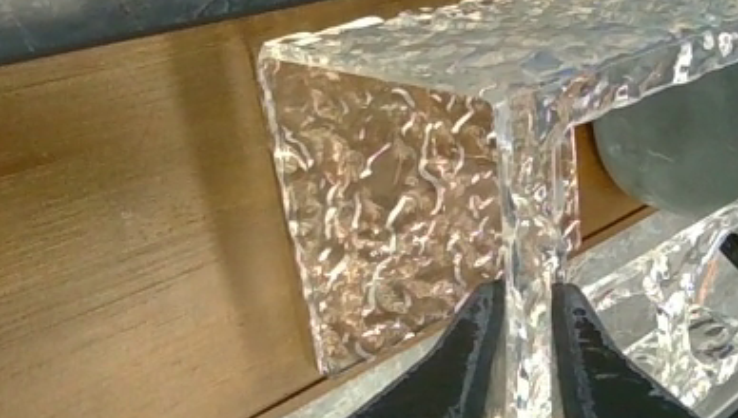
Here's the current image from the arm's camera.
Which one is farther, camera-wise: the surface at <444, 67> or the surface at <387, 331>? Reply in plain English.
Looks like the surface at <387, 331>.
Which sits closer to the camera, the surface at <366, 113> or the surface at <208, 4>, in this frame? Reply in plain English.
The surface at <366, 113> sits closer.
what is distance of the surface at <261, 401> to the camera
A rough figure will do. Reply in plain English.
Close to 218 millimeters.
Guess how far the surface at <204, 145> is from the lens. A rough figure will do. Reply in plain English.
193 millimeters.
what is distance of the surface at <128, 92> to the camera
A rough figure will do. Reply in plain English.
Its depth is about 181 millimeters.
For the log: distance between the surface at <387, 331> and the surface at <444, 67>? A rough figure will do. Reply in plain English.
Best guess: 68 millimeters.
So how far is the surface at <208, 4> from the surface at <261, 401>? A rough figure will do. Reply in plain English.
Straight line: 100 millimeters.
